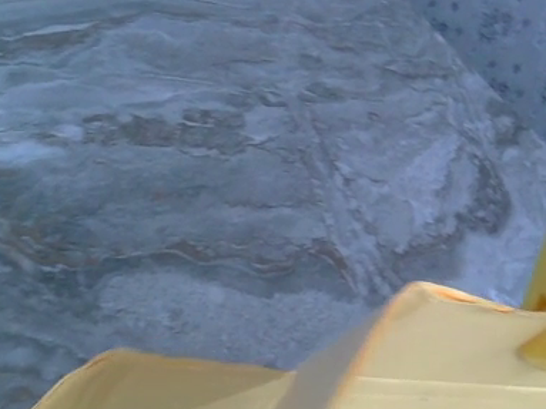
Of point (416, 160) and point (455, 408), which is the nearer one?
point (455, 408)

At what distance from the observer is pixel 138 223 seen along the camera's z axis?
13.43 inches

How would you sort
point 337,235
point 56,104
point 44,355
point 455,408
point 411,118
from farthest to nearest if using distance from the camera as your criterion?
point 411,118
point 337,235
point 56,104
point 44,355
point 455,408

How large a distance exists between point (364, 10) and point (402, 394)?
562 millimetres

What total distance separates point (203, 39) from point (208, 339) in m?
0.265

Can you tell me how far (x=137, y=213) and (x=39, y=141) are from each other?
0.070 m

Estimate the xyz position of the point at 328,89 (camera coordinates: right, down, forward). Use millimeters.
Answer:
(51, -104, 509)

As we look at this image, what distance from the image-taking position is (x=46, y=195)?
0.327 m

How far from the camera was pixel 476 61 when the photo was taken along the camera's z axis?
2.391ft

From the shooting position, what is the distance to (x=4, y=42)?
384mm

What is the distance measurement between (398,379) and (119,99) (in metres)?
0.313

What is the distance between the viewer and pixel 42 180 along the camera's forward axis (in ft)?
1.090

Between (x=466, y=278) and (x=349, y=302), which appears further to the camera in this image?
(x=466, y=278)

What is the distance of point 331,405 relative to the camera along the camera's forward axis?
13.2 centimetres

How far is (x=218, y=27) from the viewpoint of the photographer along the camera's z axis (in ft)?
1.617

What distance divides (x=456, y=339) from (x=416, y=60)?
1.750ft

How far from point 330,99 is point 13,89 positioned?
0.251 metres

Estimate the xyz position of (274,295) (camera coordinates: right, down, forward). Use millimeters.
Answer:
(2, 57, 349)

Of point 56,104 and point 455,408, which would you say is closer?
point 455,408

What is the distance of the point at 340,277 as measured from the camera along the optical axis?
0.380m

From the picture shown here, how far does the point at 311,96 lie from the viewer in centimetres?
49.1

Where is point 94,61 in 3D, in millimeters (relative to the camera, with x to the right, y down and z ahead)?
(-122, -98, 406)

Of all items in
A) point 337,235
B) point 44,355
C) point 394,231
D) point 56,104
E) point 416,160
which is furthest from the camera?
point 416,160
